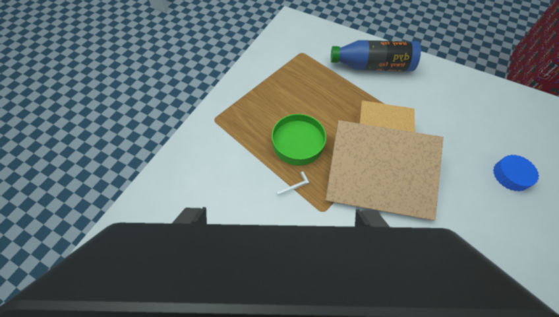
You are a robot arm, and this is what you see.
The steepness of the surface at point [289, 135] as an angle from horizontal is 0°.
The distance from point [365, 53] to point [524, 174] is 0.317 m.
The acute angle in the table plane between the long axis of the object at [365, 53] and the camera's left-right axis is 2°.
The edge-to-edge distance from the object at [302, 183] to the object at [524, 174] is 0.293 m.
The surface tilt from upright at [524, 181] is 90°.
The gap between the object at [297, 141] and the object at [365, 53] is 0.138 m.
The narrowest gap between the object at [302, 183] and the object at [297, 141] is 0.013 m.
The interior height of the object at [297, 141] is 0.017 m.
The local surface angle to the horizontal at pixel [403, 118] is 0°.
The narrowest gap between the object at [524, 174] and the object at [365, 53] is 0.212 m.
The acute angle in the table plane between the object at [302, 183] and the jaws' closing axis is 25°.
